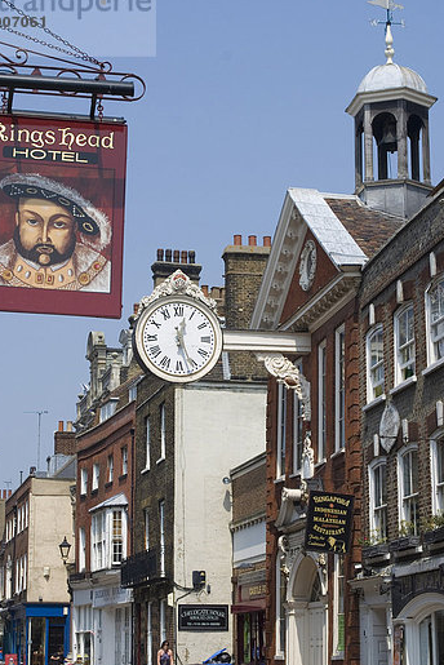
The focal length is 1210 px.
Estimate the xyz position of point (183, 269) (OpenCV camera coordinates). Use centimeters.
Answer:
(-140, -233, 4450)

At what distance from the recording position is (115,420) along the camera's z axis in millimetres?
46078

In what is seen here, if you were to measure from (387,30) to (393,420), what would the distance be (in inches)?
530

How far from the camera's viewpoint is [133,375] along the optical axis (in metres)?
48.9

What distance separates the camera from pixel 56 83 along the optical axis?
1430cm

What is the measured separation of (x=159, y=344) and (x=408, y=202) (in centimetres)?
900

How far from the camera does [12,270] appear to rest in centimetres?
1528

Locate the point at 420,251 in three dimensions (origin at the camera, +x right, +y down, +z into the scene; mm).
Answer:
(3573, -1466, 21762)

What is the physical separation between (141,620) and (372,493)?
18.8 meters

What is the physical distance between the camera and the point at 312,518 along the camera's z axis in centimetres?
2346

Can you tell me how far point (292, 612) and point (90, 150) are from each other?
15.4m

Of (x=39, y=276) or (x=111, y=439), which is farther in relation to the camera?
(x=111, y=439)

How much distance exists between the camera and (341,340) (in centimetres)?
2625

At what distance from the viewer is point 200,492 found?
36937mm

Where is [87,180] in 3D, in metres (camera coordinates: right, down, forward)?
(-1.73, -1.95, 15.46)

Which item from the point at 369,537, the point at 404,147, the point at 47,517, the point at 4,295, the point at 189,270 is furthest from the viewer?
the point at 47,517

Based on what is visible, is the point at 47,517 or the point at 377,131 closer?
the point at 377,131

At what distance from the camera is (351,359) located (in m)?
25.0

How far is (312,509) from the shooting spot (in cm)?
2344

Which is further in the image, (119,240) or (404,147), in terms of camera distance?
(404,147)

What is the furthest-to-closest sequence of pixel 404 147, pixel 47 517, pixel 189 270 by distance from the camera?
pixel 47 517 → pixel 189 270 → pixel 404 147

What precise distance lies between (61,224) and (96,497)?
1346 inches

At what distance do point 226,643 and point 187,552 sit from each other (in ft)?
9.68
